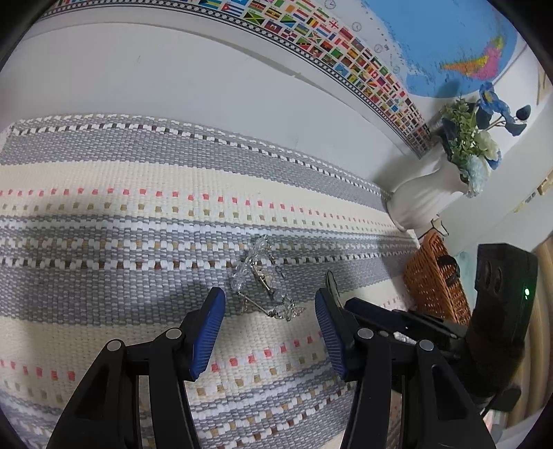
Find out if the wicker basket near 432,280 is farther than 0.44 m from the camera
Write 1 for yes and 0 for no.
0

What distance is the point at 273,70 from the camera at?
0.163 m

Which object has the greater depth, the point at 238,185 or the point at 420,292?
the point at 420,292

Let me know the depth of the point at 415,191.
0.325 m

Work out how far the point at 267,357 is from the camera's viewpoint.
0.127 m

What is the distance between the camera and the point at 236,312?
0.135 m

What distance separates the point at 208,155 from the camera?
0.182 m

